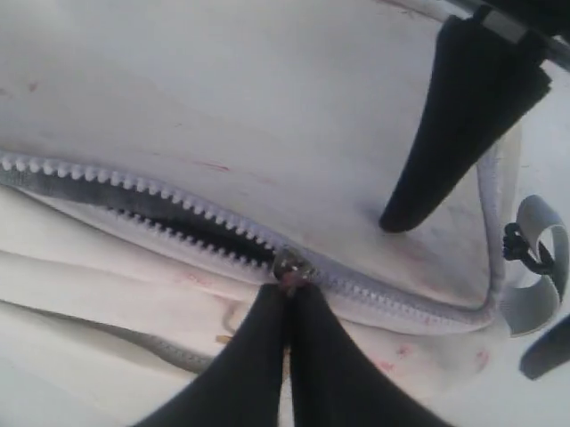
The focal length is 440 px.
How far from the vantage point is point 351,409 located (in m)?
0.064

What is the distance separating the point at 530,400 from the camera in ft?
0.972

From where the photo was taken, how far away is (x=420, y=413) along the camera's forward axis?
0.212ft

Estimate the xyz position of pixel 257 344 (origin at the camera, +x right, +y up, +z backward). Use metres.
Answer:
(-0.005, -0.029, -0.084)

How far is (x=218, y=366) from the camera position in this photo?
0.250 feet

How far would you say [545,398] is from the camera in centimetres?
29.9

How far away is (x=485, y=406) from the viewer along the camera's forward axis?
287 millimetres

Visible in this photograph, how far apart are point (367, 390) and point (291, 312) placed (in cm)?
3.3

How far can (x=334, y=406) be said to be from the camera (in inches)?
2.57

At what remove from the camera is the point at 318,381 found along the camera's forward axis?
73mm

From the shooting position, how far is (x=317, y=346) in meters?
0.084

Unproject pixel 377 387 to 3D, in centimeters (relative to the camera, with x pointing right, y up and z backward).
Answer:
(1.5, -3.1, -7.2)

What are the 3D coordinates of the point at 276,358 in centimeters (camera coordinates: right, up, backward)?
(-0.1, -3.1, -8.4)
